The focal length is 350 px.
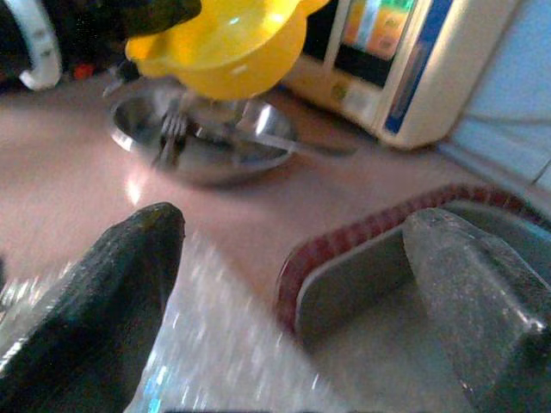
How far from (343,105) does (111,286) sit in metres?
0.370

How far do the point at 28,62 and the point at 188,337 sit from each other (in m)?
0.170

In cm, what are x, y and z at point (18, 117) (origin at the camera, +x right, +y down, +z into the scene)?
(-22.9, -7.6, 31.1)

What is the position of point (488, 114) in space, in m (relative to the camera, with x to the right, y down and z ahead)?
(0.265, -0.107, 0.423)

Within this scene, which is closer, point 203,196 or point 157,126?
point 203,196

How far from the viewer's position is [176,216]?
0.317 feet

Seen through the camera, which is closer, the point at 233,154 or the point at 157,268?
the point at 157,268

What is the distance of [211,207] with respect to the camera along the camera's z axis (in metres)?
0.255

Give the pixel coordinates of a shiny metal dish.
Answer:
[203, 143]

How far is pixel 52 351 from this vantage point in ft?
0.169

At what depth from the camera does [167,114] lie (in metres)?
0.313

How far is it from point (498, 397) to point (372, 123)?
0.337m

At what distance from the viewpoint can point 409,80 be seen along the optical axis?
330mm

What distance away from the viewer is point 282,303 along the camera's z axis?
207 mm

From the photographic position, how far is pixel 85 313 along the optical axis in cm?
5.6

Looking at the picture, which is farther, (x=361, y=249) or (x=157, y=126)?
(x=157, y=126)

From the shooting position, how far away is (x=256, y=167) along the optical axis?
0.874 ft

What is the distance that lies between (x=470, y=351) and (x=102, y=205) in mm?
231
